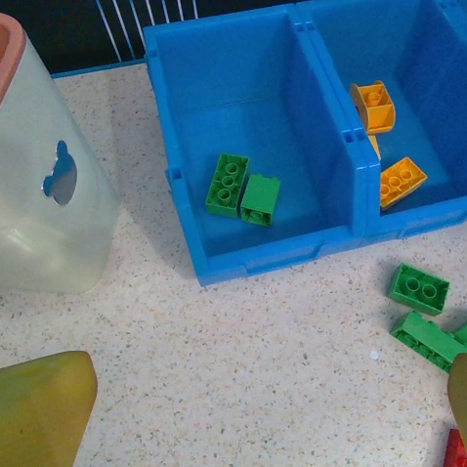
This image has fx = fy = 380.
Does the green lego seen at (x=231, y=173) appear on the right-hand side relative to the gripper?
no

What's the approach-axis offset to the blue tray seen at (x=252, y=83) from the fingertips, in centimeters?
Measured along the approach axis, the fingertips are short of the blue tray seen at (x=252, y=83) by 41 cm.

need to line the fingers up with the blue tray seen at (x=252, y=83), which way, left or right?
Compared with the jaws, the blue tray seen at (x=252, y=83) is off to the left.

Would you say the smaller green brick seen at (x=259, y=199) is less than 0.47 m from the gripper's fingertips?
yes

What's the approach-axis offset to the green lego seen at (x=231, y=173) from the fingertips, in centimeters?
The fingertips would come level with the green lego seen at (x=231, y=173) after a forward move of 32 cm.

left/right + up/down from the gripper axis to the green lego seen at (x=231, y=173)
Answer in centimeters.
Aligning the claw with the green lego seen at (x=231, y=173) in the gripper's own frame takes 4 cm to the left and 5 cm down.

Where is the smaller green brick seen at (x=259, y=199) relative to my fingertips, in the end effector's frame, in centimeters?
In the gripper's own frame, the offset from the fingertips to the smaller green brick seen at (x=259, y=199) is 1 cm to the left, 7 cm down and 28 cm forward.

